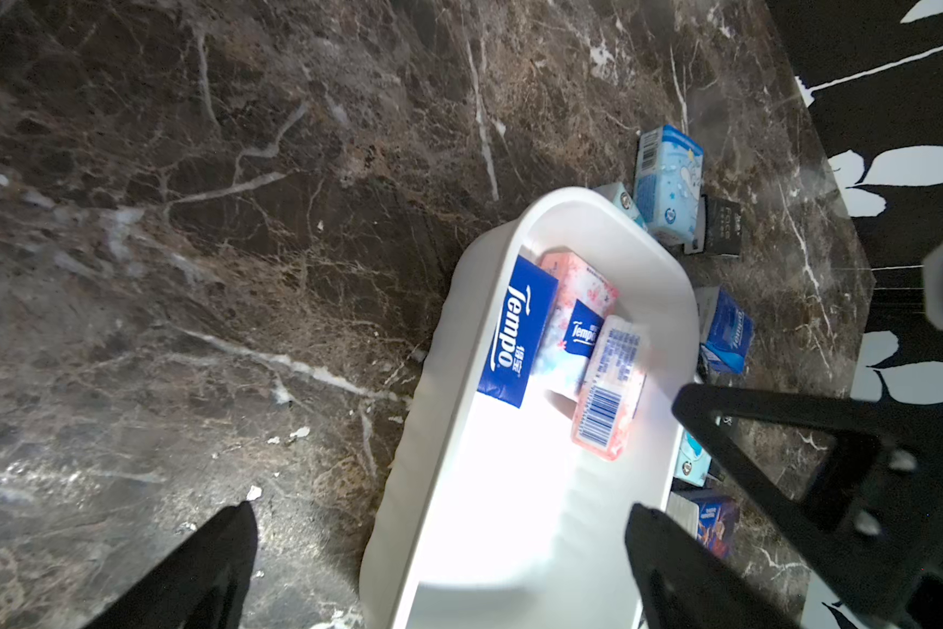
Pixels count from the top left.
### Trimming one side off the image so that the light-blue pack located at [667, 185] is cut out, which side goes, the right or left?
right

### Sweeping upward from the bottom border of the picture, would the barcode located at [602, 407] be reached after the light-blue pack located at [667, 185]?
no

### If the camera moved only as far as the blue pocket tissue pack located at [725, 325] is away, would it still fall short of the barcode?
no

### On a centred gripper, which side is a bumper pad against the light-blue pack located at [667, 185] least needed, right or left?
left

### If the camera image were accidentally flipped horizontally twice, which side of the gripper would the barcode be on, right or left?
right

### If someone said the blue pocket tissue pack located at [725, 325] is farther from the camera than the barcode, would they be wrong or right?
right

